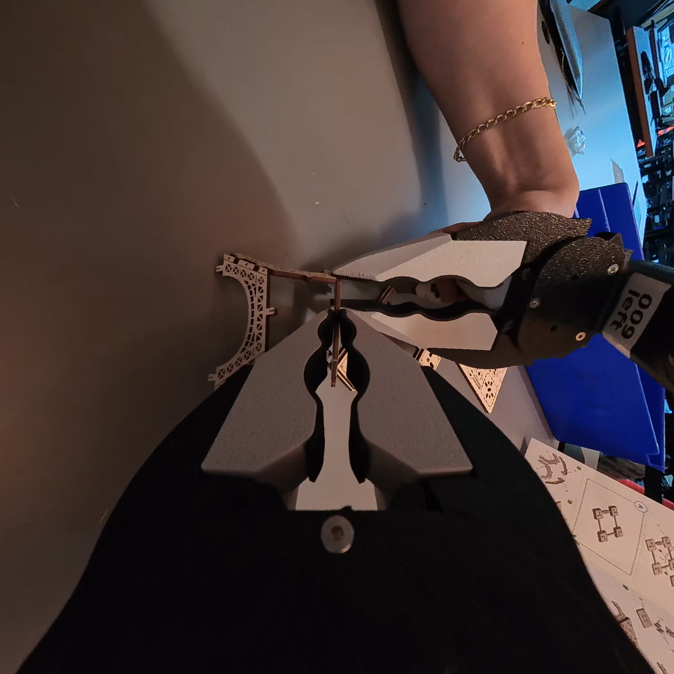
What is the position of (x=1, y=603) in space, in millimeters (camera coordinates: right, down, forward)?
(-110, 87, 93)

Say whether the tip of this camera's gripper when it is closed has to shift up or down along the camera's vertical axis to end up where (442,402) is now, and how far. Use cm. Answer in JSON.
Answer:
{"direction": "down", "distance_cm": 3.3}

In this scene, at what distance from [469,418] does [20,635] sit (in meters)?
0.16

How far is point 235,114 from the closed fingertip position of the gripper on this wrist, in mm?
122

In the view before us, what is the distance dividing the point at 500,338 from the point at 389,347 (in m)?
0.11

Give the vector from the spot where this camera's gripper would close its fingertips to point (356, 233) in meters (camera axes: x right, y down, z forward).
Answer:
(0.014, -0.061, 0.052)

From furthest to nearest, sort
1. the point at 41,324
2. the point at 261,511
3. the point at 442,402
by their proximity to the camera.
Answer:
the point at 41,324 > the point at 442,402 > the point at 261,511

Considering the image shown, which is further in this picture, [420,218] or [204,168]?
[420,218]

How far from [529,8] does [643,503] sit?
44.4 cm

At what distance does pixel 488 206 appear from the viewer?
0.34 metres

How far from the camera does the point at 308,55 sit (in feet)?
0.62

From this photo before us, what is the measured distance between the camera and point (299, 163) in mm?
179

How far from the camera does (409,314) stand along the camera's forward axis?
162 millimetres

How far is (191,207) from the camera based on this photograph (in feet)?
0.46

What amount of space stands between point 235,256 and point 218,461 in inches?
4.30

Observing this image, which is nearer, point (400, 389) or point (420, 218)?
point (400, 389)

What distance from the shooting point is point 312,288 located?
178 millimetres

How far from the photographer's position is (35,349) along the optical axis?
102 mm

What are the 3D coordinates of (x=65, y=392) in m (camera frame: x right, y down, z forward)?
(-0.102, 0.021, 0.106)

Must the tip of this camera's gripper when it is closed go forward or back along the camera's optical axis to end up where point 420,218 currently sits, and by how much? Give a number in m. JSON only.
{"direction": "forward", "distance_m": 0.100}

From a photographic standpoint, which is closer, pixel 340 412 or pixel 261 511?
pixel 261 511

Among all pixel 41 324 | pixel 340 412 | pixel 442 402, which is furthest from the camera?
pixel 340 412

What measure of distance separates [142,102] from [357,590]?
193mm

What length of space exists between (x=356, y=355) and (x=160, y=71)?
0.17 m

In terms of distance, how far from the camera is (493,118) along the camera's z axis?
21.4cm

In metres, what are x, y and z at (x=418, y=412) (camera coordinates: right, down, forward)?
(0.022, 0.021, 0.078)

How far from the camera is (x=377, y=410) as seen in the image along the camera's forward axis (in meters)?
0.08
